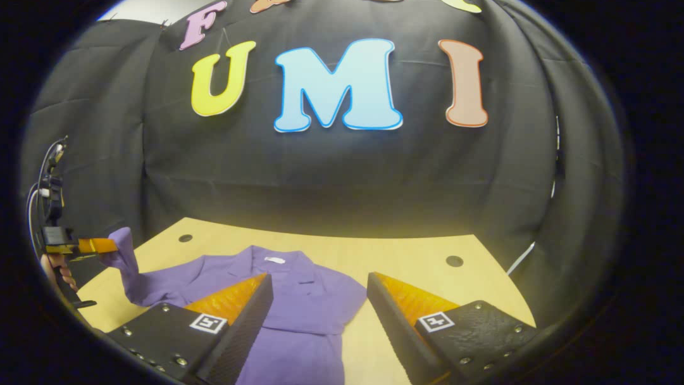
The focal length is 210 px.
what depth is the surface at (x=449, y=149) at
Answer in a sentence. The surface at (x=449, y=149) sits about 492 mm away.
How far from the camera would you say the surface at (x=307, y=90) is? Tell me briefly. 490 mm.
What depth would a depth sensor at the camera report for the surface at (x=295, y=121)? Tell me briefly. 524 mm or so.
